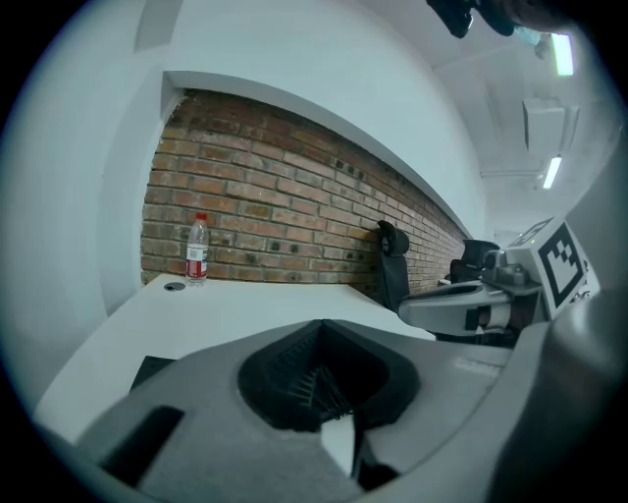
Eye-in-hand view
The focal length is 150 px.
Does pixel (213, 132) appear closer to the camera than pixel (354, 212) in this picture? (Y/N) Y
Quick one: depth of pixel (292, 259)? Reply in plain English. The camera sees pixel (292, 259) at a depth of 59.4 centimeters.
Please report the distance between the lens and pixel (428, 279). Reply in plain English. Pixel (428, 279) is at a depth of 121.8 centimeters.
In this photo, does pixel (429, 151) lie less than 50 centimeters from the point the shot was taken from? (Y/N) N
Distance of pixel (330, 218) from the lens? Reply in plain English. Relative to the camera, pixel (330, 218) sits at a depth of 64.2 centimeters.
